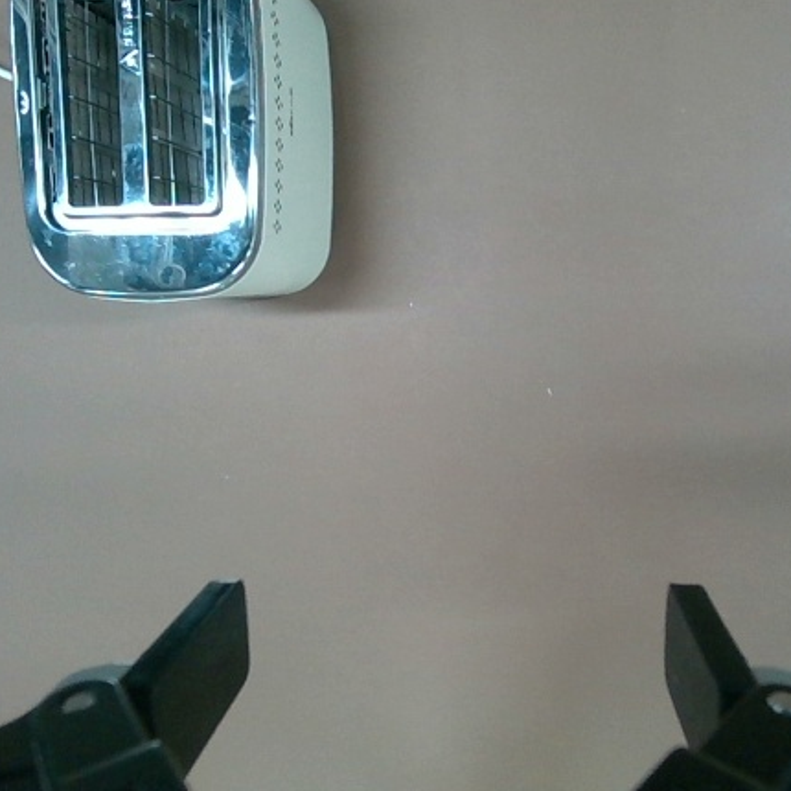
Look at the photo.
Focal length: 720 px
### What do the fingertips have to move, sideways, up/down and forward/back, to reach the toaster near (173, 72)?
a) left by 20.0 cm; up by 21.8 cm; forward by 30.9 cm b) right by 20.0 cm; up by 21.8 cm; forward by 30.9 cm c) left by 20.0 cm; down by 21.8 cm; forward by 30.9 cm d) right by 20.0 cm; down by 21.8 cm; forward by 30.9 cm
a)

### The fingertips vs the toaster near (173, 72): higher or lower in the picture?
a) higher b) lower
b)

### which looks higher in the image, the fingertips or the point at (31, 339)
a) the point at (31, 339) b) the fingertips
a)

